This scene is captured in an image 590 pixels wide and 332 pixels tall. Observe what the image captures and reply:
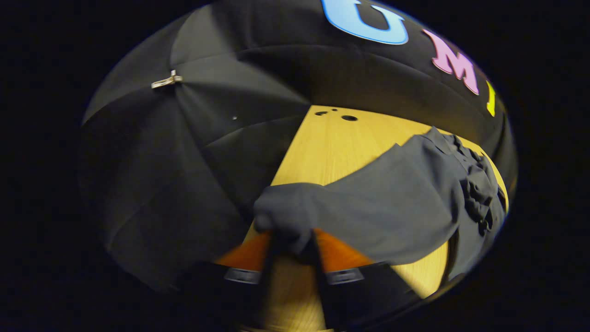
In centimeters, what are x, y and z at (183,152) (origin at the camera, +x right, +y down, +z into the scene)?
(-34.0, -6.0, 35.3)

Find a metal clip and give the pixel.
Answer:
(165, 81)

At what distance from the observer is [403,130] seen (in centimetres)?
36.0

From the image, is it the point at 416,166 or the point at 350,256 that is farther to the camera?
the point at 416,166

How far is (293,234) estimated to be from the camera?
0.128 metres

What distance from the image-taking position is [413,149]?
0.266 metres

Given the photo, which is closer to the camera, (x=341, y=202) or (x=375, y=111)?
(x=341, y=202)

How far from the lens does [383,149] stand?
282 mm

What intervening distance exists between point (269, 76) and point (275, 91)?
0.067 metres

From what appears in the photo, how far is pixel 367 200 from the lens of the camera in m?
0.176

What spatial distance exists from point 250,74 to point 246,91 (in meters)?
0.073

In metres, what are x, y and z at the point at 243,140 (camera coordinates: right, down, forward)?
(-0.178, -0.117, 0.477)

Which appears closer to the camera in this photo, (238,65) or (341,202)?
(341,202)

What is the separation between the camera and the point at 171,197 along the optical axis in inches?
12.84

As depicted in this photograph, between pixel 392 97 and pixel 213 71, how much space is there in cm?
61.3

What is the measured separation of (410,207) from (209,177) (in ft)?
1.749

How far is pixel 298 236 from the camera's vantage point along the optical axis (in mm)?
125

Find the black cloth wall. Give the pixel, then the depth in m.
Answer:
(184, 161), 0.362 m

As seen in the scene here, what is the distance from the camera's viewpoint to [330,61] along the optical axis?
1.084ft
